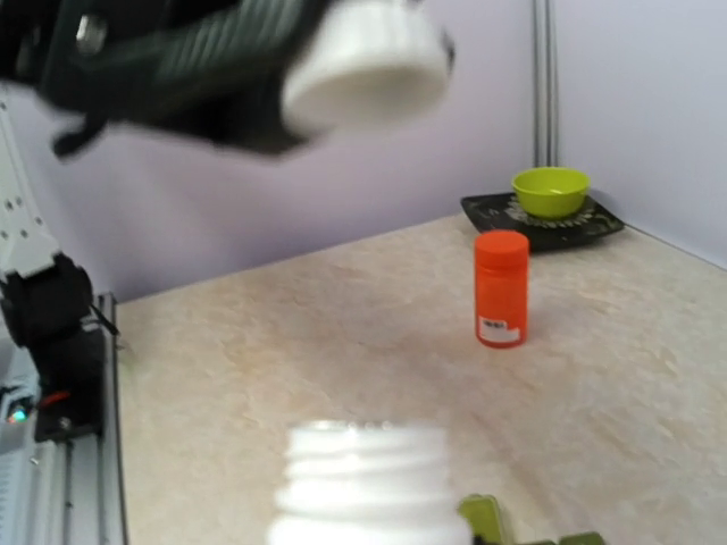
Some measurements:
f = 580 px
Operator: How far back from the lens is the spot at (85, 387) in mm?
Robot: 559 mm
Operator: The spot at (487, 426) vs the spot at (552, 51), which is nearer the lens?
Robot: The spot at (487, 426)
Operator: closer one? the spot at (352, 218) / the spot at (187, 109)
Robot: The spot at (187, 109)
Operator: Is the spot at (333, 176) less than 1000 mm from the camera?
Robot: Yes
